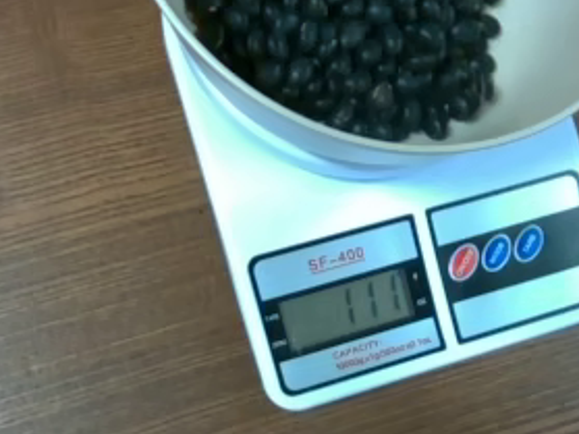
### How wide does the hand have to open to take the display? Reply in plain English.
About 2.0 centimeters.

### Please tell me how long the display is. Reply in plain English.
I'd say 5.0 centimeters.

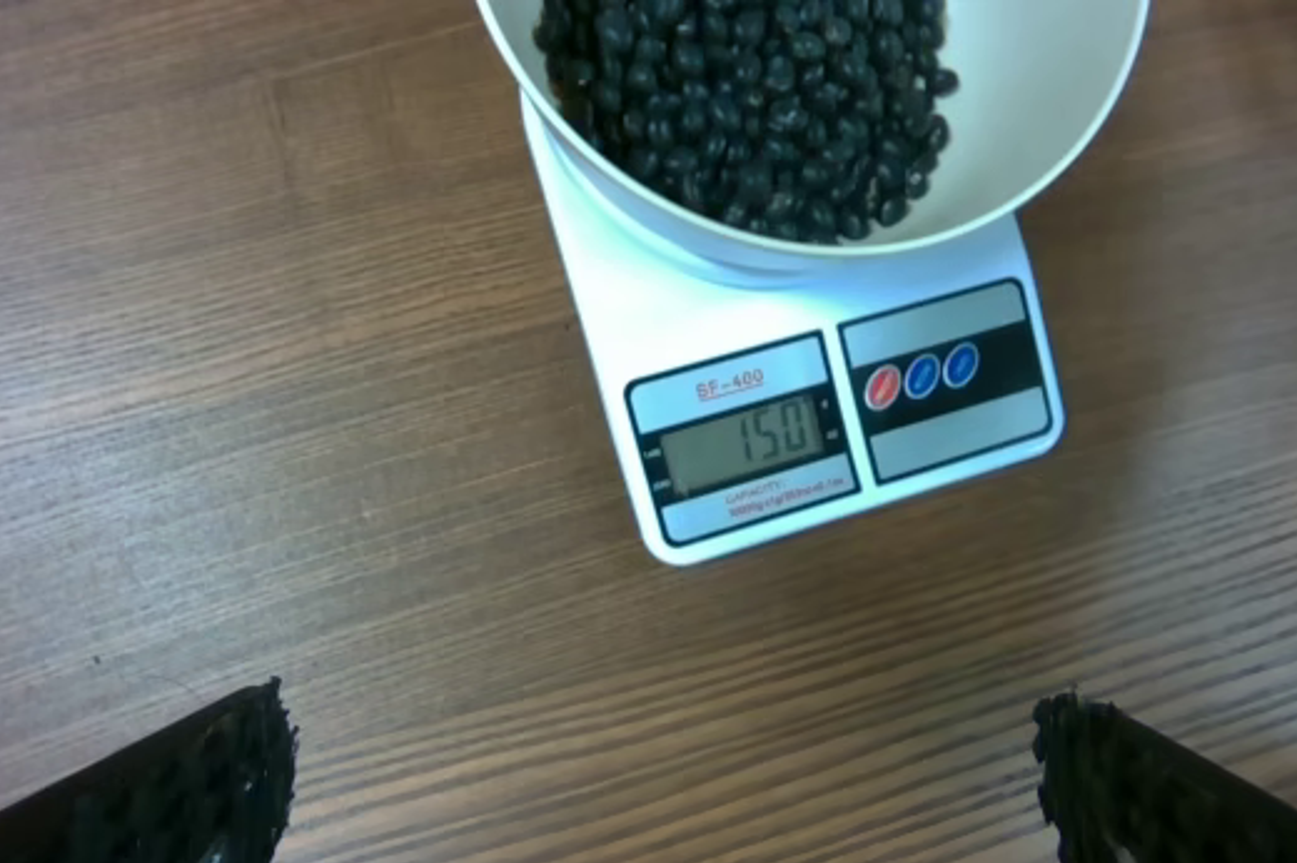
### How wide does the hand have to open to take the grey display? Reply in plain English.
About 2.0 centimeters.

### Please tell me how long the grey display is. Reply in plain English.
I'd say 5.1 centimeters.

